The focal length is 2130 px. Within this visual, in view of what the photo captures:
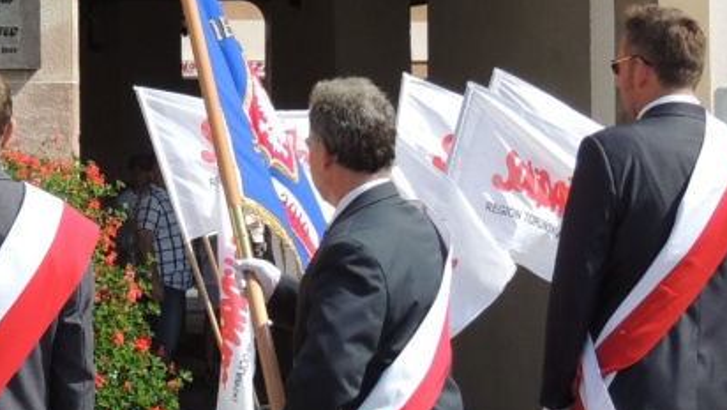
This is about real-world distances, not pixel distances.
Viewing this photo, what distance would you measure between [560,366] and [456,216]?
2751 millimetres

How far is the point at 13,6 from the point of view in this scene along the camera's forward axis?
8.32 metres

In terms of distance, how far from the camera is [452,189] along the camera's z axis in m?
7.95

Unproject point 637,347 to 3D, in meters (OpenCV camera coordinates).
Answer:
(0.66, 0.34, 5.17)

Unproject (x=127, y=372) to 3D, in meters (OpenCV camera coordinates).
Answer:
(-0.80, 0.57, 7.20)

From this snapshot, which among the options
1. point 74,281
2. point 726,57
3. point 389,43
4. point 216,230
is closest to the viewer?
point 74,281

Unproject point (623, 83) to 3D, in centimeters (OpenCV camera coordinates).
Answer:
(65, -30, 543)

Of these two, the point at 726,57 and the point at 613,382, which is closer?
the point at 613,382

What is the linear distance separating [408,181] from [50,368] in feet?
12.3

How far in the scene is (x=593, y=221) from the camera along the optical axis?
5166 mm

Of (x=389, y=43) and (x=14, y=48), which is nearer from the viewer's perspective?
(x=14, y=48)

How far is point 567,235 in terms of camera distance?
205 inches

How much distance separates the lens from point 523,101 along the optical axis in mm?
8277

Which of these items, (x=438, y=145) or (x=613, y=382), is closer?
(x=613, y=382)

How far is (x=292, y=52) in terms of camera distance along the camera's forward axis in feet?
53.7

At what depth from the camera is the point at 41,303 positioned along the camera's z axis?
14.5 feet

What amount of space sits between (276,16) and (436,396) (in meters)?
12.2

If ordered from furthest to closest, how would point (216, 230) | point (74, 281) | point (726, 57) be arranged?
point (726, 57)
point (216, 230)
point (74, 281)

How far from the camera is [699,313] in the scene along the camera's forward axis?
17.2ft

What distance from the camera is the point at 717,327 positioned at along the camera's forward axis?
5281mm

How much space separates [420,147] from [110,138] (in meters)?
13.4

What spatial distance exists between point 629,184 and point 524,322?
7709 millimetres

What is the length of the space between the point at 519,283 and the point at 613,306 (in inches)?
301
